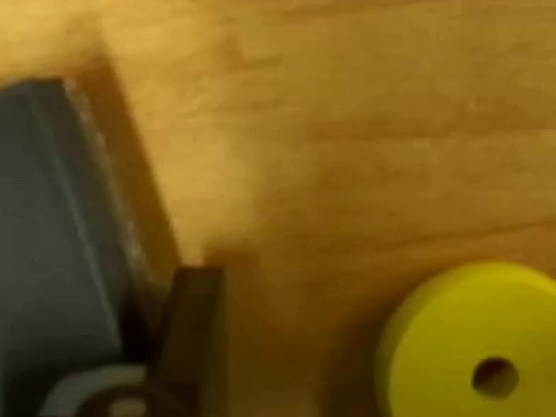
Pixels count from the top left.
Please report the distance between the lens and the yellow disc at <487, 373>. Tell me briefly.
Seen from the camera, the yellow disc at <487, 373> lies at a depth of 17.6 cm.
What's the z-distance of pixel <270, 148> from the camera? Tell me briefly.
Along the camera's viewing axis, pixel <270, 148> is 17.0 cm out.
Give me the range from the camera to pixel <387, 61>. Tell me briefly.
The camera is separated from pixel <387, 61> by 16.8 cm.
